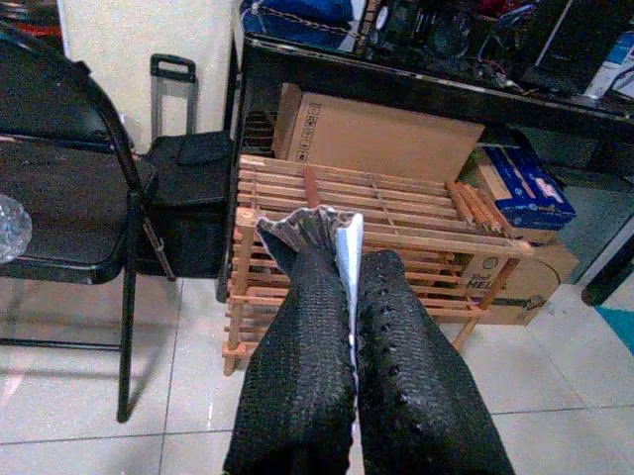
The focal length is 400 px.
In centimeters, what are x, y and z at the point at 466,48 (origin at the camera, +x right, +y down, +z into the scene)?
(37.9, -46.5, 101.0)

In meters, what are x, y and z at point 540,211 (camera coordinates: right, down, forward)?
(0.568, -0.054, 1.013)

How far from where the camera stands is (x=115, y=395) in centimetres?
84.3

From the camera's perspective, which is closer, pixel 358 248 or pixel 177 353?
pixel 358 248

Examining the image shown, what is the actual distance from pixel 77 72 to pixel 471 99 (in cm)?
75.8

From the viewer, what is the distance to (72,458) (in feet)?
2.445

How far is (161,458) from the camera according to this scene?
77.1 centimetres

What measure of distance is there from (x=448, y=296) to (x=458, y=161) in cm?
33.9

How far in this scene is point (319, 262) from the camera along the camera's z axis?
8.4 centimetres

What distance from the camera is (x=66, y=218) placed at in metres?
0.707

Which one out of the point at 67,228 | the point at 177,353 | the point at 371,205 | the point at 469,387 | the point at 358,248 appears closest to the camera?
the point at 469,387

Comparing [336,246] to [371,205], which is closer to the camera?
[336,246]

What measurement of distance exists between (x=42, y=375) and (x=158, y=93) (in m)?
0.959

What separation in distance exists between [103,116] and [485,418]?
593 mm

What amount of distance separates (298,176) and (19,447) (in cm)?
73.2

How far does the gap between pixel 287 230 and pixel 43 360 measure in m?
1.005

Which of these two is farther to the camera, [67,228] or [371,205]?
[371,205]

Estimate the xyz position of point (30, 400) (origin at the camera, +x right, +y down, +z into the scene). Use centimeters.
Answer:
(-57.6, 33.8, 80.6)

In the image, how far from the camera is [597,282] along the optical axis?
4.557 feet

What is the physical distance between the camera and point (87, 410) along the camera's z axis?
0.812 metres

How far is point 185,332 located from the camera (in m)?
0.989

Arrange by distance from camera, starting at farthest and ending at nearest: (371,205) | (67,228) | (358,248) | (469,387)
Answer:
1. (371,205)
2. (67,228)
3. (358,248)
4. (469,387)

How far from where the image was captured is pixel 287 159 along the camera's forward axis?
92.4 cm
